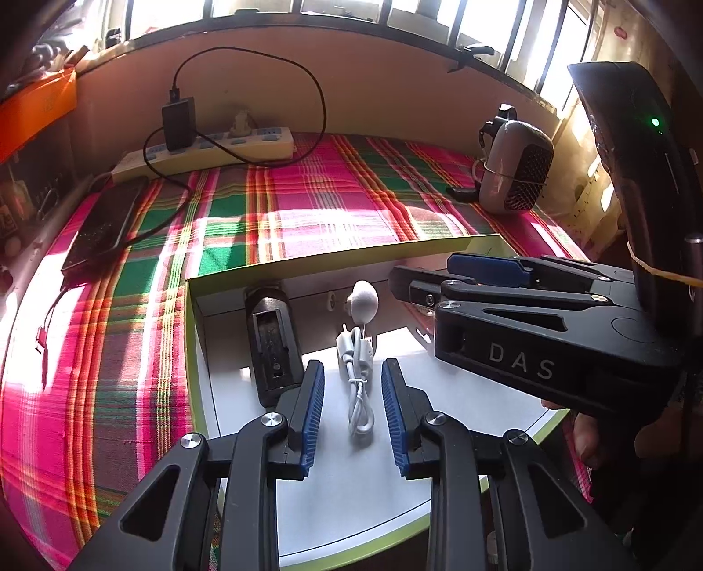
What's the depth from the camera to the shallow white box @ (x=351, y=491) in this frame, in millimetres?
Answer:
Approx. 108 millimetres
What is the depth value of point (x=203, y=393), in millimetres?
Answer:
Approx. 112 millimetres
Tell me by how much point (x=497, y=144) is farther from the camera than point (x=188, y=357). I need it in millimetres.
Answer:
Approx. 147 millimetres
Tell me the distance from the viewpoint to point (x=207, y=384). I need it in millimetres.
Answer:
Approx. 124 millimetres
